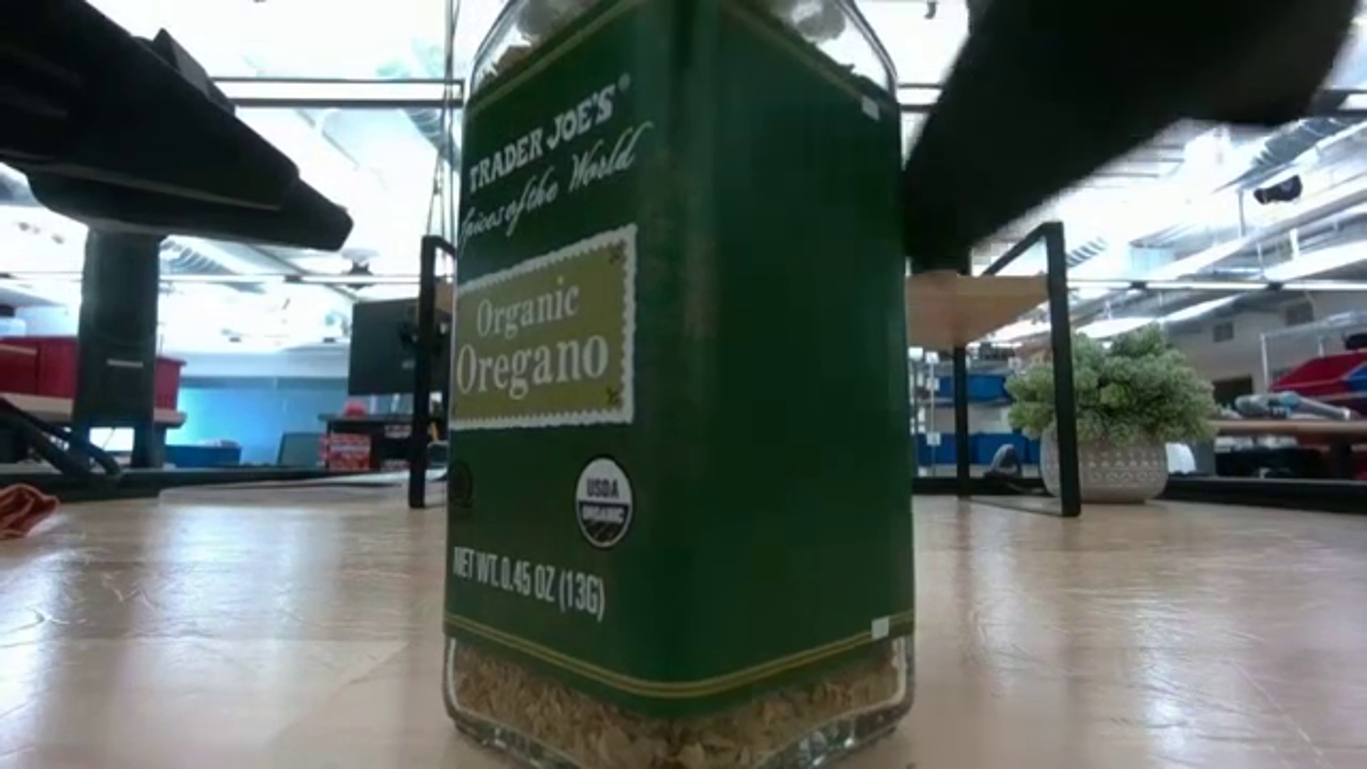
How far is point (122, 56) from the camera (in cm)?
13.9
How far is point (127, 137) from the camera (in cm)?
14.1
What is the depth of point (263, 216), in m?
0.20
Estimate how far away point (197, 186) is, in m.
0.15
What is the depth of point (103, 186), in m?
0.19
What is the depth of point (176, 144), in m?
0.14
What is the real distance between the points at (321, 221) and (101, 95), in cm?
6.3
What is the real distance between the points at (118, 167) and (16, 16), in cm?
3.2
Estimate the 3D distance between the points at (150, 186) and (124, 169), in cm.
6.3
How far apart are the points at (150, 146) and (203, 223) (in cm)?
5.9
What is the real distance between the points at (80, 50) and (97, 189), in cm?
7.3
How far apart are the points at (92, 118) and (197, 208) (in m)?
0.06
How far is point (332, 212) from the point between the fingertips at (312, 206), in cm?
2.3
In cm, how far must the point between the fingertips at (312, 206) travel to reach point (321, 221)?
2.3
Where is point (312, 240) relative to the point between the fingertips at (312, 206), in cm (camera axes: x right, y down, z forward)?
-1.1, 0.5, 2.0
